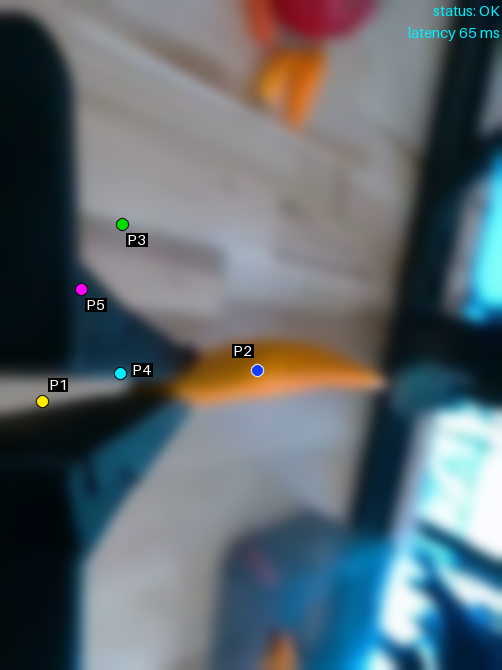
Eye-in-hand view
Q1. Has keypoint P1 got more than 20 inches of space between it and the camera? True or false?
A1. False

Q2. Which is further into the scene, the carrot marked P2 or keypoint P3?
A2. Keypoint P3

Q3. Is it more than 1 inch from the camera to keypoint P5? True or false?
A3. True

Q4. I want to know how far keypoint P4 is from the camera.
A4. ~2.7 inches

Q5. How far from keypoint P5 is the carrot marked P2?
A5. ~2.2 inches

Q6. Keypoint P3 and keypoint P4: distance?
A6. ~7.6 inches

